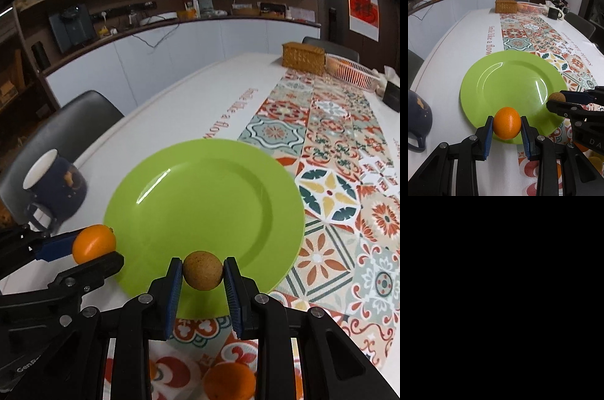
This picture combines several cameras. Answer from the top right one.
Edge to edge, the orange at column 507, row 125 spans 3.0cm.
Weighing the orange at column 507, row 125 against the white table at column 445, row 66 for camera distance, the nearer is the orange.
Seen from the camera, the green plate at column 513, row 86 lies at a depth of 21.1cm.
